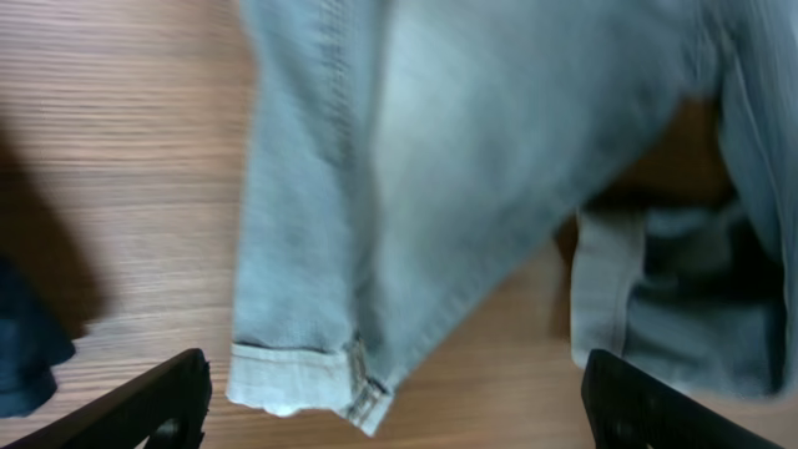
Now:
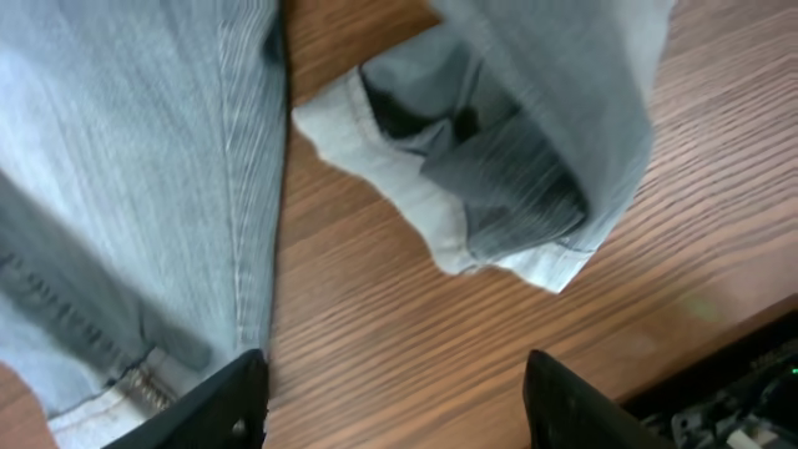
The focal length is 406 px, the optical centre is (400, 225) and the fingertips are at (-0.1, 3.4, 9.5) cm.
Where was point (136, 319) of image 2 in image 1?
[363, 298]
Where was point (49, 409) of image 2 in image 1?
[243, 335]
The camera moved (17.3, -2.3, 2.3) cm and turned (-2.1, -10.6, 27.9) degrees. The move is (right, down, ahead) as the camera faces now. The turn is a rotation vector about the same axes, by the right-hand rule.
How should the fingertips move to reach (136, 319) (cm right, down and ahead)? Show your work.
Match in image 1: (363, 298)
Lens distortion: small
With the camera's turn undone = (363, 298) rotated by (2.1, 10.6, -27.9) degrees = (470, 275)
Shift in x = 470 - 136 = 334 px
Pixels from centre = 470 - 400 = 70 px
Depth = (focal length * move right - pixels from centre * move ahead) / shift = (406 * 17.3 - 70 * 2.3) / 334 = (7023.8 - 161) / 334 = 6862.8 / 334 = 20.5 cm
Right of the camera: about -13.5 cm
Down from the camera: about 4.8 cm
Offset = (right, down, depth) - fingertips = (-13.5, 4.8, 20.5) - (-0.1, 3.4, 9.5) = (-13.4, 1.4, 11.0) cm
Between the fingers? no
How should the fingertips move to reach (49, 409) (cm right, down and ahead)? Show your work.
Match in image 1: (243, 335)
Lens distortion: small
With the camera's turn undone = (243, 335) rotated by (2.1, 10.6, -27.9) degrees = (384, 356)
Shift in x = 384 - 49 = 335 px
Pixels from centre = 384 - 400 = -16 px
Depth = (focal length * move right - pixels from centre * move ahead) / shift = (406 * 17.3 - (-16) * 2.3) / 335 = (7023.8 - (-36.8)) / 335 = 7060.6 / 335 = 21.1 cm
Right of the camera: about -18.5 cm
Down from the camera: about 9.7 cm
Offset = (right, down, depth) - fingertips = (-18.5, 9.7, 21.1) - (-0.1, 3.4, 9.5) = (-18.4, 6.3, 11.6) cm
Between the fingers? no
